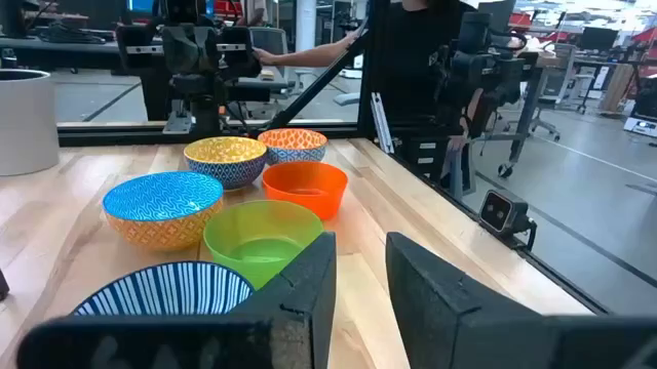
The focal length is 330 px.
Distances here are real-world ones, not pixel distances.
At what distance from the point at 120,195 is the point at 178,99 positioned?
452 millimetres

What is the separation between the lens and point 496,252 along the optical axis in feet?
1.320

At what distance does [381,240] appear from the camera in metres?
0.411

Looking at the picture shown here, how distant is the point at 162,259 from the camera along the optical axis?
1.145ft

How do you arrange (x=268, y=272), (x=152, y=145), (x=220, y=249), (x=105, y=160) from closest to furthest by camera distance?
(x=268, y=272)
(x=220, y=249)
(x=105, y=160)
(x=152, y=145)

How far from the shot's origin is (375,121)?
30.64 inches

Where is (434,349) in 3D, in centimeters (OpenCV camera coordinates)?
(2.2, 3.4, 6.9)

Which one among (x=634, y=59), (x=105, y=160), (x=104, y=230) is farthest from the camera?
(x=634, y=59)

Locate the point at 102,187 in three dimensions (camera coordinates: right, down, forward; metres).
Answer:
(-0.339, -0.001, 0.487)

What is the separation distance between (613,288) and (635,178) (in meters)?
2.025

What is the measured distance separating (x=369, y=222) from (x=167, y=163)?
0.378 metres

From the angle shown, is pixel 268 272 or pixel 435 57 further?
pixel 435 57

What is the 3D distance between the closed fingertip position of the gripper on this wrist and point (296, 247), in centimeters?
28.5

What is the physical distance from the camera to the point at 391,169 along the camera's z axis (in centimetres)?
63.1

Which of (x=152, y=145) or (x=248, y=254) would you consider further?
(x=152, y=145)

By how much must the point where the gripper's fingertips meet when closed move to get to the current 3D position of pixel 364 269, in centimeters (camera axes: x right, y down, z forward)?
(2.6, 6.8, 24.9)

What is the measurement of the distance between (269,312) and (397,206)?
44.9cm

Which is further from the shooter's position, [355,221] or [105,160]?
[105,160]

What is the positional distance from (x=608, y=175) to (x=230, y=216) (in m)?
3.855

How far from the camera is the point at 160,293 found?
262 millimetres

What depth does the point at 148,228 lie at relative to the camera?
12.31 inches

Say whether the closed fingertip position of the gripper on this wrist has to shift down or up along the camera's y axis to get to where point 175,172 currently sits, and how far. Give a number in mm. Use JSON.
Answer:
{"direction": "up", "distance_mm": 38}

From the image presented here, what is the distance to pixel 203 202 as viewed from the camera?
15.62 inches

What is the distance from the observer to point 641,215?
2432 millimetres

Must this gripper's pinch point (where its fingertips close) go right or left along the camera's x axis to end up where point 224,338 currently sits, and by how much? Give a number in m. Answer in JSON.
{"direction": "left", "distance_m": 0.022}

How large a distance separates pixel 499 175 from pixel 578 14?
2.172 metres

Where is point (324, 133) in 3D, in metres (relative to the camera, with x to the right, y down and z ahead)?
(-0.016, -0.128, 0.788)
